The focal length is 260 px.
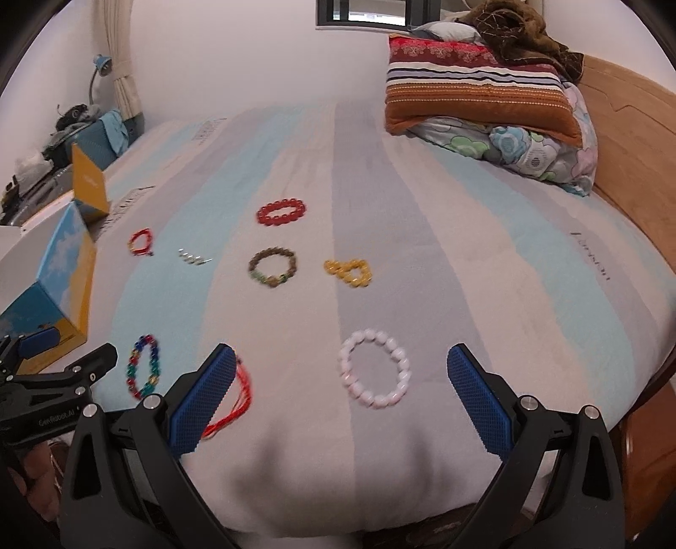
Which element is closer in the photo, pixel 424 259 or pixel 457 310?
pixel 457 310

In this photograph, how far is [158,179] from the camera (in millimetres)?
560

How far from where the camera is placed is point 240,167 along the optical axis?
565 millimetres

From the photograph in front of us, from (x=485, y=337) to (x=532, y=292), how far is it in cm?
12.2

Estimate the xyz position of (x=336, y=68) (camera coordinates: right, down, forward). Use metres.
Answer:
(-0.036, -0.937, 0.901)

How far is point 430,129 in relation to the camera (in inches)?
28.76

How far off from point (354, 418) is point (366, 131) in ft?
2.768

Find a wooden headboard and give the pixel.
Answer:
(634, 148)

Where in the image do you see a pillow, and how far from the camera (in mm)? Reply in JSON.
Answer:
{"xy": [486, 97], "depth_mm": 545}

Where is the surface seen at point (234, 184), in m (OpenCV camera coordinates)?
(-0.231, -0.191, 0.489)

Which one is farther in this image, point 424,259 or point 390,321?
point 424,259

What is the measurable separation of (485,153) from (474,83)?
0.780 ft

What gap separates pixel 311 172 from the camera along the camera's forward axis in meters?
0.531

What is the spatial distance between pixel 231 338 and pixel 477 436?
0.250m

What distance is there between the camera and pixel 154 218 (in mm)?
401

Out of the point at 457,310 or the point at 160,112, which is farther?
the point at 160,112

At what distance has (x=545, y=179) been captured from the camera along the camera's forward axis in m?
0.608

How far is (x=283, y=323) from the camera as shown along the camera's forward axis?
25.4 cm

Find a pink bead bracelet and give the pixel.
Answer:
(375, 368)

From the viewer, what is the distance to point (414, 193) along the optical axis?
465 mm
